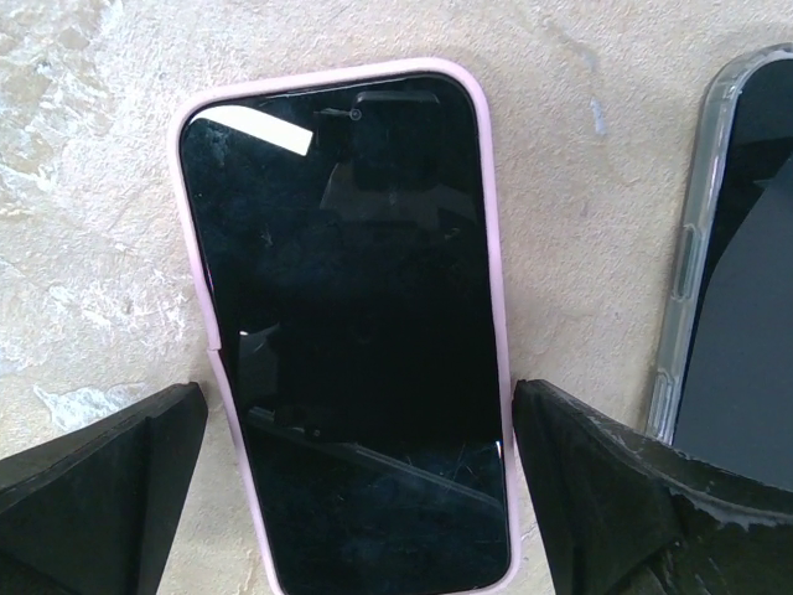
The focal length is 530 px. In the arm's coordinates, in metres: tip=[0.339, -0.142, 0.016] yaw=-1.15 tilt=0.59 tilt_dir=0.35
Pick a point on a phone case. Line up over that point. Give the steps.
Phone case: pixel (418, 65)
Where the gripper would land: (360, 392)
Gap right in the image ≈ 0.013 m
Gap up in the image ≈ 0.083 m
Image right, in the arm's axes = (cos(yaw), sin(yaw)) = (cos(-1.15), sin(-1.15)) = (0.408, -0.913)
Image up, in the arm's axes = (-sin(yaw), cos(yaw)) = (0.913, 0.408)
Move = gap right × image right + gap up × image up = 0.013 × (0.408, -0.913) + 0.083 × (0.913, 0.408) = (0.081, 0.022) m
Target = tip + move = (0.339, -0.142) + (0.081, 0.022) = (0.420, -0.120) m
Length of the move = √(0.081² + 0.022²) = 0.084 m
Lined up to begin with (within 0.02 m)? 0.084 ≥ 0.02, so no
